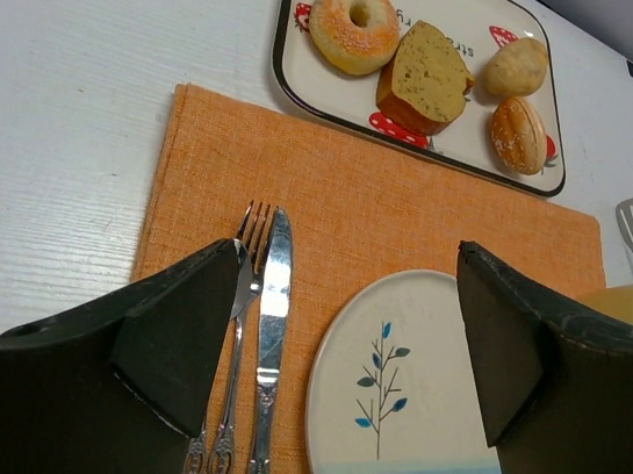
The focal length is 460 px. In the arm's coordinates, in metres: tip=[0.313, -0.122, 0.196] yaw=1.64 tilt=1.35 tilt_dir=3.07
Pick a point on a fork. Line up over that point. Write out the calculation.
Fork: pixel (254, 250)
Spot straight below the gripper: (204, 323)
Error right in the picture ≈ 0.025 m
Error up in the picture ≈ 0.050 m
Picture right, in the arm's axes = (cos(yaw), sin(yaw)) = (cos(1.64), sin(1.64)) = (-0.069, 0.998)
Picture up, in the arm's axes = (-sin(yaw), cos(yaw)) = (-0.998, -0.069)
Move = error right · picture right + error up · picture up = 0.025 · (-0.069, 0.998) + 0.050 · (-0.998, -0.069) = (-0.052, 0.021) m
Goal = tip + move = (0.313, -0.122) + (-0.052, 0.021) = (0.261, -0.101) m
Length of the move = √((-0.052)² + 0.021²) = 0.056 m
Lined up already (within 0.02 m)? 0.056 ≥ 0.02, so no
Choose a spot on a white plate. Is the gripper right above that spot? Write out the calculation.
White plate: pixel (405, 370)
Spot straight below the gripper: (204, 323)
Error right in the picture ≈ 0.149 m
Error up in the picture ≈ -0.021 m
Picture right, in the arm's axes = (cos(yaw), sin(yaw)) = (cos(1.64), sin(1.64)) = (-0.069, 0.998)
Picture up, in the arm's axes = (-sin(yaw), cos(yaw)) = (-0.998, -0.069)
Move = error right · picture right + error up · picture up = 0.149 · (-0.069, 0.998) + (-0.021) · (-0.998, -0.069) = (0.011, 0.150) m
Goal = tip + move = (0.313, -0.122) + (0.011, 0.150) = (0.324, 0.028) m
Length of the move = √(0.011² + 0.150²) = 0.150 m
Lined up (within 0.02 m)? 0.150 ≥ 0.02, so no
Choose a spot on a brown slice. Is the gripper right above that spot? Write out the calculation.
Brown slice: pixel (423, 77)
Spot straight below the gripper: (204, 323)
Error right in the picture ≈ 0.161 m
Error up in the picture ≈ 0.238 m
Picture right, in the arm's axes = (cos(yaw), sin(yaw)) = (cos(1.64), sin(1.64)) = (-0.069, 0.998)
Picture up, in the arm's axes = (-sin(yaw), cos(yaw)) = (-0.998, -0.069)
Move = error right · picture right + error up · picture up = 0.161 · (-0.069, 0.998) + 0.238 · (-0.998, -0.069) = (-0.249, 0.144) m
Goal = tip + move = (0.313, -0.122) + (-0.249, 0.144) = (0.064, 0.022) m
Length of the move = √((-0.249)² + 0.144²) = 0.288 m
Lined up (within 0.02 m)? 0.288 ≥ 0.02, so no
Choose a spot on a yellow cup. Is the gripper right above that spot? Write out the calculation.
Yellow cup: pixel (632, 304)
Spot straight below the gripper: (204, 323)
Error right in the picture ≈ 0.301 m
Error up in the picture ≈ 0.026 m
Picture right, in the arm's axes = (cos(yaw), sin(yaw)) = (cos(1.64), sin(1.64)) = (-0.069, 0.998)
Picture up, in the arm's axes = (-sin(yaw), cos(yaw)) = (-0.998, -0.069)
Move = error right · picture right + error up · picture up = 0.301 · (-0.069, 0.998) + 0.026 · (-0.998, -0.069) = (-0.047, 0.299) m
Goal = tip + move = (0.313, -0.122) + (-0.047, 0.299) = (0.266, 0.177) m
Length of the move = √((-0.047)² + 0.299²) = 0.303 m
Lined up (within 0.02 m)? 0.303 ≥ 0.02, so no
